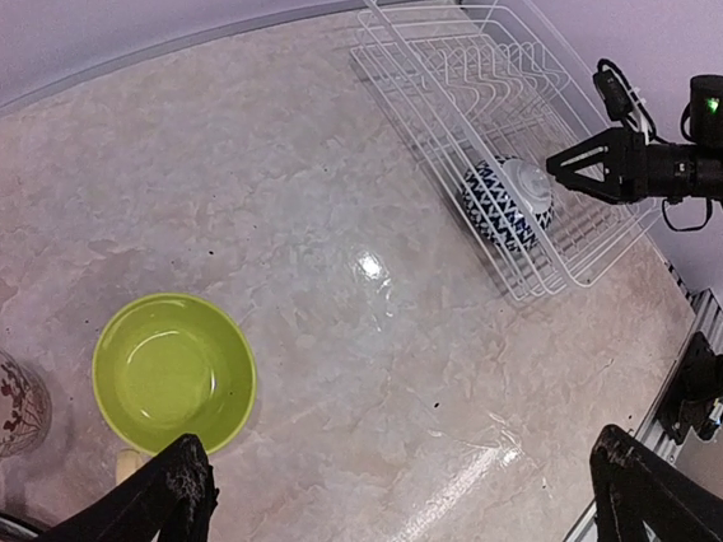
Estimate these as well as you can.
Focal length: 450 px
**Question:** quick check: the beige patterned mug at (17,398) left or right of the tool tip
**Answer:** left

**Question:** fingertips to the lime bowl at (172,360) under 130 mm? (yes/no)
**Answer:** No

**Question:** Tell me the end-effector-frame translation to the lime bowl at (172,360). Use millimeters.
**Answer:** left 164 / down 125 / forward 165

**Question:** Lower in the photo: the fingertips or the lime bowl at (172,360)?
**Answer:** The fingertips

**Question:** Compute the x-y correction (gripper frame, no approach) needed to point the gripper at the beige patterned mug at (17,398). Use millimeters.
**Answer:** left 233 / down 89

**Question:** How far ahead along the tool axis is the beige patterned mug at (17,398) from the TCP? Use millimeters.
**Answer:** 71

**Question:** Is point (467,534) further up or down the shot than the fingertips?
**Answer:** Down

